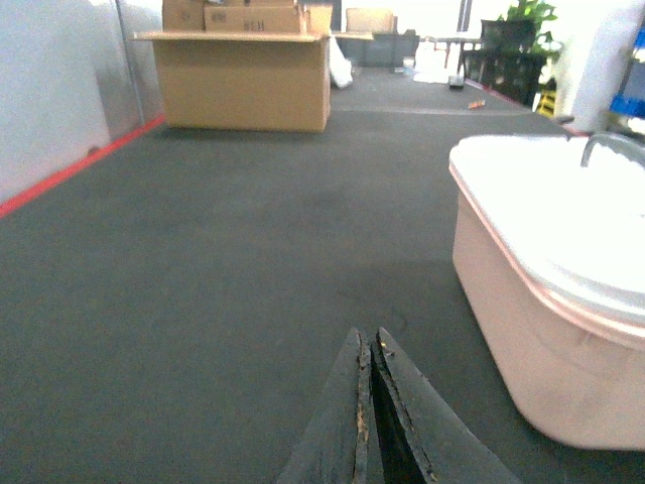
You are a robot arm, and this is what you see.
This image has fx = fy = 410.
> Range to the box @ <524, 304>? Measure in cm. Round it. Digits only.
29
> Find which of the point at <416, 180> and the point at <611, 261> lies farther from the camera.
point at <416, 180>
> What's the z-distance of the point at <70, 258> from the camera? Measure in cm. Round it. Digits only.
55
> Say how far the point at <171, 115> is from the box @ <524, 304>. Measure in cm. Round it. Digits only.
114
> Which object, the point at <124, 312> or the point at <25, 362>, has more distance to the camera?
point at <124, 312>
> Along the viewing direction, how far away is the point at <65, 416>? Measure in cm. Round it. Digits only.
34
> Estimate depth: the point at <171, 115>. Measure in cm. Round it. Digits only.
116
